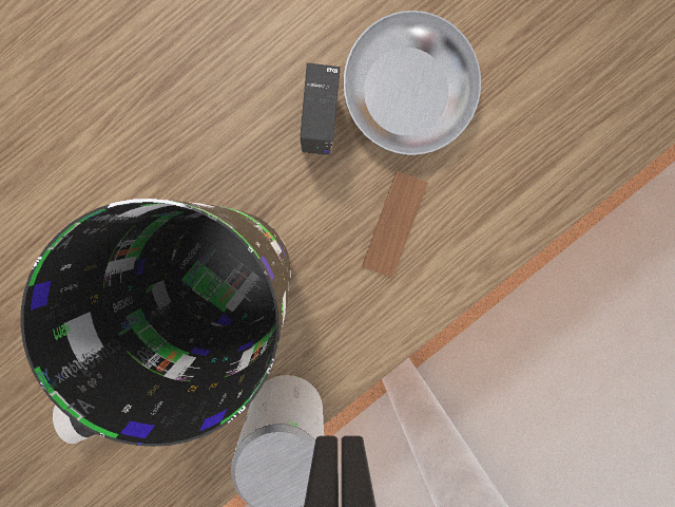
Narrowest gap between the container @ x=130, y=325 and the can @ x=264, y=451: 55 millimeters
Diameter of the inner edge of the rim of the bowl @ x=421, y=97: 123 millimeters
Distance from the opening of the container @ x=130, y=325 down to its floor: 210 millimeters
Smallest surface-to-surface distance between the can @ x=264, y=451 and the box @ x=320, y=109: 222 millimeters
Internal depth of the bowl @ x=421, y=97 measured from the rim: 26 millimeters
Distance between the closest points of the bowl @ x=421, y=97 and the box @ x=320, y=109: 6 millimeters
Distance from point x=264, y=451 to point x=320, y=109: 269 millimeters
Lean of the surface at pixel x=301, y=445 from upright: 88 degrees
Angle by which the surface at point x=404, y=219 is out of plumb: 90 degrees
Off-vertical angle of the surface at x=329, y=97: 90 degrees
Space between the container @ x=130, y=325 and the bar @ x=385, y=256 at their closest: 71 millimeters
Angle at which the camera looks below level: 84 degrees
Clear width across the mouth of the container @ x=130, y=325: 122 millimeters
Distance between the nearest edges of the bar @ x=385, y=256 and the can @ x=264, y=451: 128 millimeters
